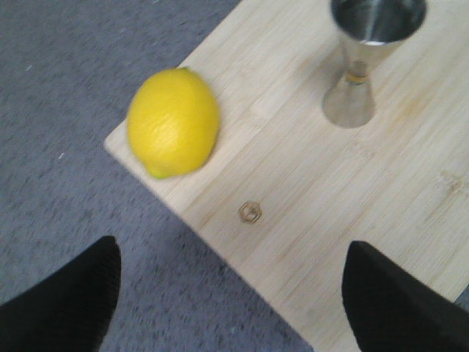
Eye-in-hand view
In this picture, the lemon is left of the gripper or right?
Confirmed: left.

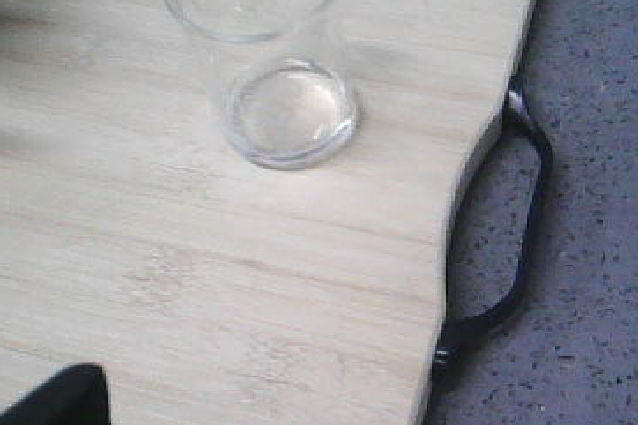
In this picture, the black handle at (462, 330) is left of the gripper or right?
Confirmed: right.

